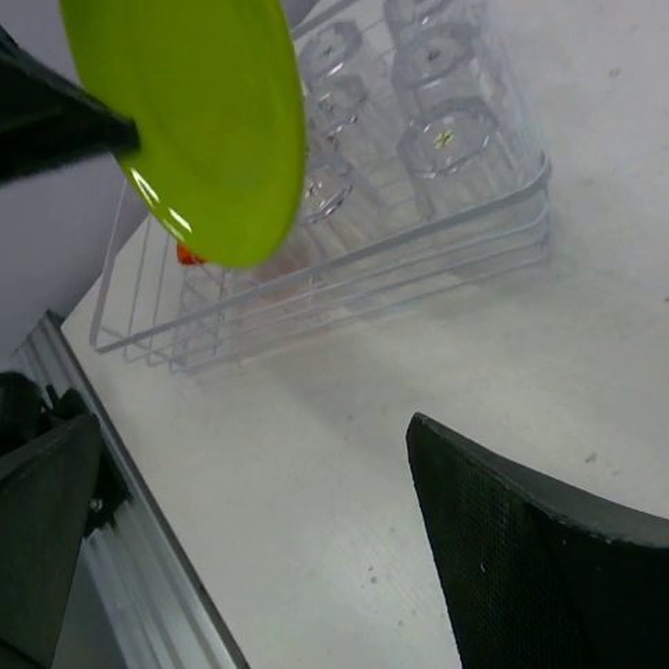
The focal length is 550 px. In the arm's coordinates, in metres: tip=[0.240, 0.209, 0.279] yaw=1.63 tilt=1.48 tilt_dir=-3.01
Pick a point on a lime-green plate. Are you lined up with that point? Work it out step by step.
Lime-green plate: at (198, 70)
Going straight down, the gripper lands at: (509, 568)
Offset right in the image ~ -0.010 m
Offset up in the image ~ 0.142 m
Image right, in the arm's axes = (cos(yaw), sin(yaw)) = (cos(1.63), sin(1.63)) = (-0.059, 0.998)
Image up, in the arm's axes = (-sin(yaw), cos(yaw)) = (-0.998, -0.059)
Move = offset right * image right + offset up * image up = -0.010 * (-0.059, 0.998) + 0.142 * (-0.998, -0.059) = (-0.141, -0.018) m
New position = tip + move = (0.240, 0.209) + (-0.141, -0.018) = (0.099, 0.191) m
Distance to move = sqrt((-0.141)**2 + (-0.018)**2) = 0.142 m
Lined up (within 0.02 m)? 0.142 >= 0.02, so no
